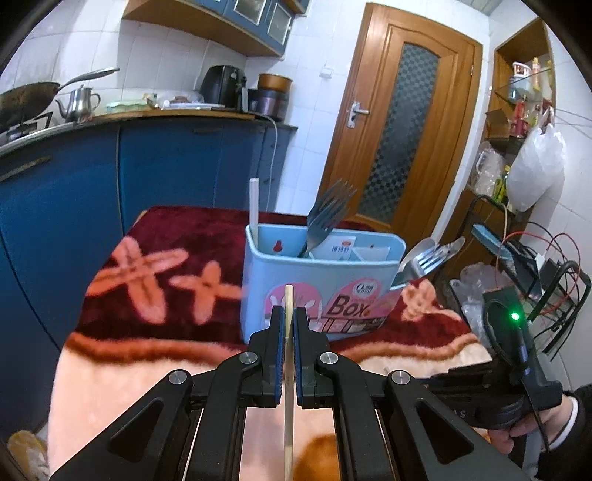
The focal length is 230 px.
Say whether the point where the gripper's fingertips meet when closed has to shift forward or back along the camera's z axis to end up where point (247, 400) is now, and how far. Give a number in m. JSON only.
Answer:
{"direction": "back", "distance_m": 0.064}

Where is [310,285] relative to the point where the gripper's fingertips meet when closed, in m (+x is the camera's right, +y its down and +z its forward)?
(0.017, -0.007, 0.064)

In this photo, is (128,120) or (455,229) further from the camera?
(455,229)

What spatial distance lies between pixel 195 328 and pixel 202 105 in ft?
3.072

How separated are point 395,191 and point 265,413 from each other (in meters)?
1.489

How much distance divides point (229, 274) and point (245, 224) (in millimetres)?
159

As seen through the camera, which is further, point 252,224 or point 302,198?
point 302,198

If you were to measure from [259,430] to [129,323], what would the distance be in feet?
0.566

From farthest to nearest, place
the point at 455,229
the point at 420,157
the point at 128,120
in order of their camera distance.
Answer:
the point at 420,157
the point at 455,229
the point at 128,120

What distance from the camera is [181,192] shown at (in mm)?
748

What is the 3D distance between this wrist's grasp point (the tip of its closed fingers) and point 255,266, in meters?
0.062

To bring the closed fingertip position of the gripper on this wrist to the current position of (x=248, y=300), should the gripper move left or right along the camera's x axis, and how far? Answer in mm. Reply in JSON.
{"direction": "left", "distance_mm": 39}

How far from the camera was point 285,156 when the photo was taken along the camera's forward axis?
151.9 cm

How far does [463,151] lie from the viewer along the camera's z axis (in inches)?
41.78

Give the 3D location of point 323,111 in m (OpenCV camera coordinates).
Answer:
(0.213, -0.943, 1.308)

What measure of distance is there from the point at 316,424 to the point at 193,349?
0.447ft

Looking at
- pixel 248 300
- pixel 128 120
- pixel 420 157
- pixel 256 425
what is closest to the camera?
pixel 256 425

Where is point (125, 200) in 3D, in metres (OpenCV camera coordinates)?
(-0.482, -0.154, 0.526)

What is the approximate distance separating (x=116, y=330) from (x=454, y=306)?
69.0cm

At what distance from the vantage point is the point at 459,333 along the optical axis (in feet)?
0.947

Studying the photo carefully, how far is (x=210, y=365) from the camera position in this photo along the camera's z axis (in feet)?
0.616

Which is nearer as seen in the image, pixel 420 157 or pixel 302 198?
pixel 420 157

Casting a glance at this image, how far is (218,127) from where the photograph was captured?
773 mm

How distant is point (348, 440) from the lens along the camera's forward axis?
44mm

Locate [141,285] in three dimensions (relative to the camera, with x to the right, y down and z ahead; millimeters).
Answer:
(-190, 40, 243)

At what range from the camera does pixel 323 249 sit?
25.4 centimetres

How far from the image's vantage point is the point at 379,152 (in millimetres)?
1257
